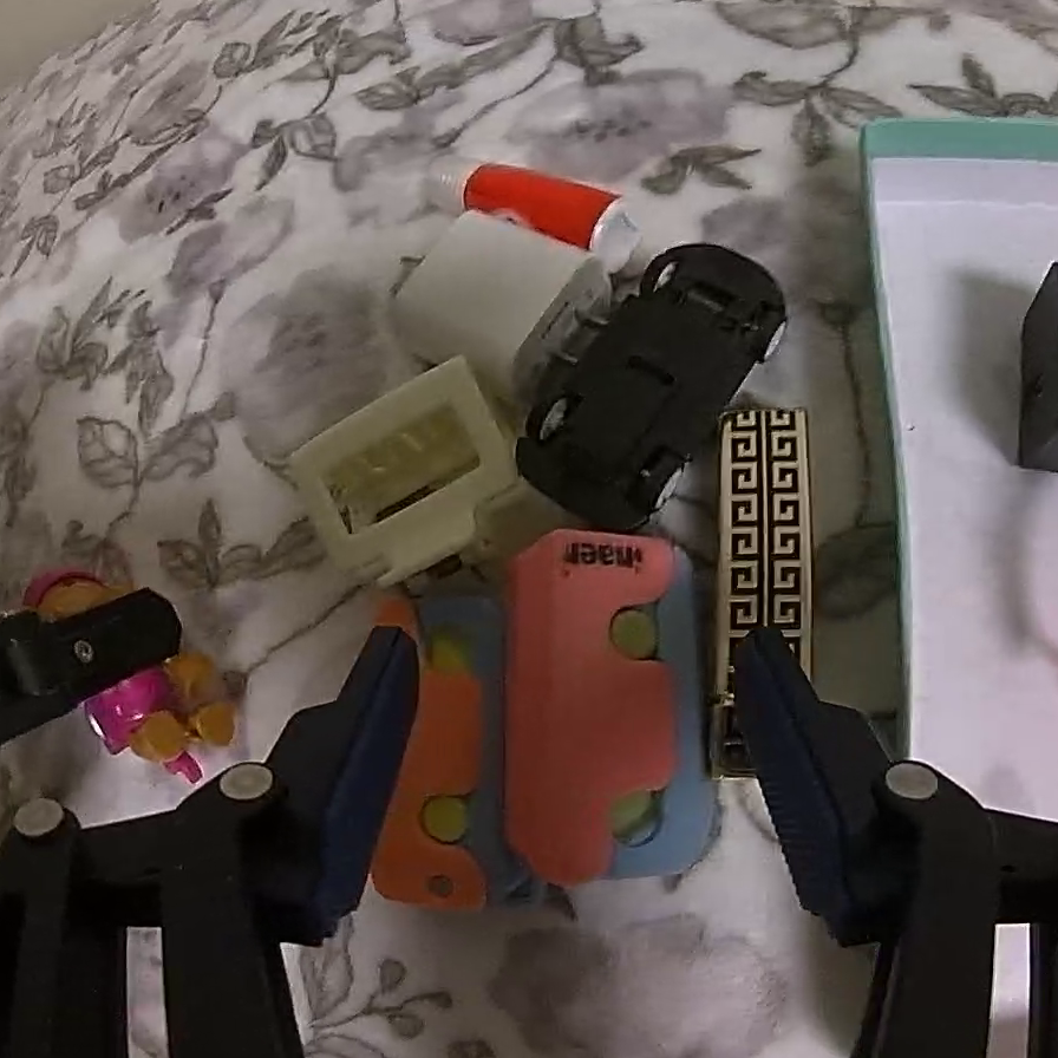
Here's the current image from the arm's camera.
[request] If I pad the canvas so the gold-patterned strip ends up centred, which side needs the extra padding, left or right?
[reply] right
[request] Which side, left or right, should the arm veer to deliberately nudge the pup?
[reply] left
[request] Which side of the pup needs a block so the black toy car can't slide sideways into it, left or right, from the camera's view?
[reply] right
